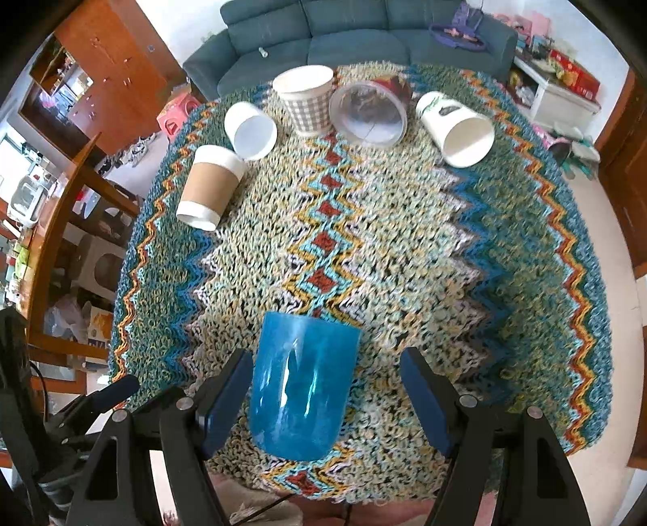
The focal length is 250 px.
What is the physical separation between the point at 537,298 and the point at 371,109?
0.30 meters

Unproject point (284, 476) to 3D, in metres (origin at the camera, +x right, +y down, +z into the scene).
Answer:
(-0.038, 0.171, 0.174)

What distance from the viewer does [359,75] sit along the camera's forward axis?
1.071 feet

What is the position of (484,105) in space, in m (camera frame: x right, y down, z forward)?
(0.253, -0.290, 0.262)

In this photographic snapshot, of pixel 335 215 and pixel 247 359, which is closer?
pixel 247 359

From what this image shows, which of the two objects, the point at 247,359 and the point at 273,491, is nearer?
the point at 247,359

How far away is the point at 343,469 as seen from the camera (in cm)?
16.7

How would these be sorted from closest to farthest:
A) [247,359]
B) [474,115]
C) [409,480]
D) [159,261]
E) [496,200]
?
[247,359] < [409,480] < [474,115] < [496,200] < [159,261]

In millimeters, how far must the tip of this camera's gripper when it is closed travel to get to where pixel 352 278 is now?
102

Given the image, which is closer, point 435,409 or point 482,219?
point 435,409

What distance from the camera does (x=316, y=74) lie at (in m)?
0.21

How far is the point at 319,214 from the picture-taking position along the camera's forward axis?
0.803ft

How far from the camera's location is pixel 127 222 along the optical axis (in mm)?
1286

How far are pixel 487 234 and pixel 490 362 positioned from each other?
0.398 ft

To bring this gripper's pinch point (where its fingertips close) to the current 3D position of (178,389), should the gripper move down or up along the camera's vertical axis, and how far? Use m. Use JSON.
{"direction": "down", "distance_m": 0.029}

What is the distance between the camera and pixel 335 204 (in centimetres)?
24.2

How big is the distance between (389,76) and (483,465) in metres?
0.35

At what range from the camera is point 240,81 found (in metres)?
1.03

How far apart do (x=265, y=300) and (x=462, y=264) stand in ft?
0.61

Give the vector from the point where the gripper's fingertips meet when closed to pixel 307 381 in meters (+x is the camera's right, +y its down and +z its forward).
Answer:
(-0.013, 0.023, 0.018)

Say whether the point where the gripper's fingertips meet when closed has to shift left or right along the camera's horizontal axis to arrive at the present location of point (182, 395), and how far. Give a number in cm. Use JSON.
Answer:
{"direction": "left", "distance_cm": 9.1}

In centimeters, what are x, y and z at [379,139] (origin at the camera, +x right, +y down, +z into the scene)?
(6.2, -17.3, 25.6)

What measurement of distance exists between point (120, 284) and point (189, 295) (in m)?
0.17

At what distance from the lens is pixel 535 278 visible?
180mm

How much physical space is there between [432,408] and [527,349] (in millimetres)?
166

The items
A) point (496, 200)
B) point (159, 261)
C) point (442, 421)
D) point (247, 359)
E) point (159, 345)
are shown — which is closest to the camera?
point (442, 421)

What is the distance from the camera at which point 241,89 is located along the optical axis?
389 millimetres
